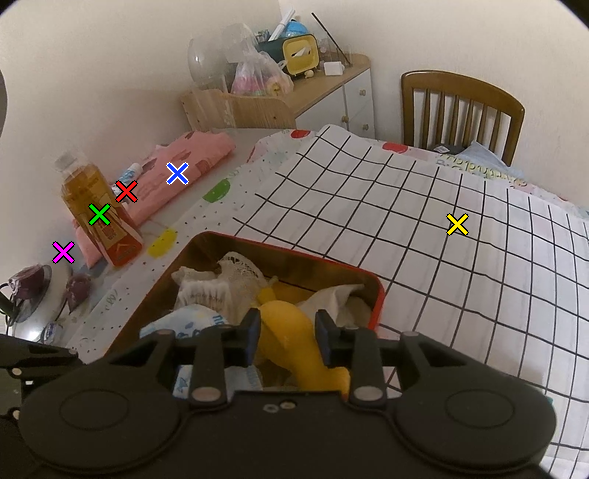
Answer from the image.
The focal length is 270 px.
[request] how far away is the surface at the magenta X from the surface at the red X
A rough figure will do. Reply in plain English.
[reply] About 19 cm, straight-line.
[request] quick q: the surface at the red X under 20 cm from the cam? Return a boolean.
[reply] False
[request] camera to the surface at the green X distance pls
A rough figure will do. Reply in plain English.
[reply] The camera is 29 cm from the surface at the green X.
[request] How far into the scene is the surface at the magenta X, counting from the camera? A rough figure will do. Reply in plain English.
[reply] The surface at the magenta X sits about 42 cm away.
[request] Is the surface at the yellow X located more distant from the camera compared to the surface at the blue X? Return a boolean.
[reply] False
